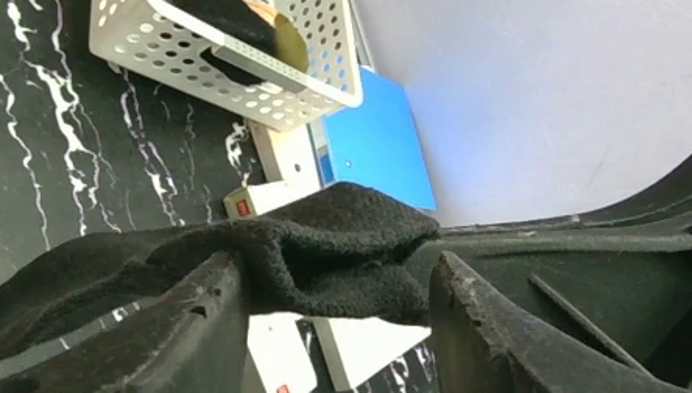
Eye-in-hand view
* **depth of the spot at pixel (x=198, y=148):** 54.8 centimetres
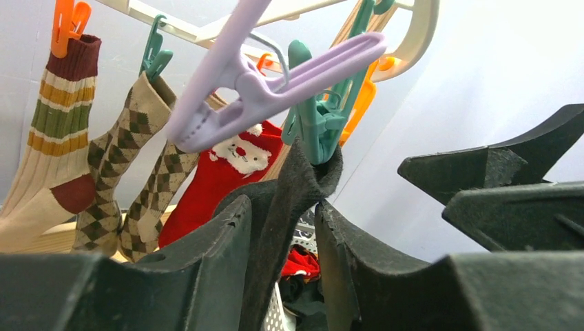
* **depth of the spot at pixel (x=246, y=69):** 9.9 centimetres
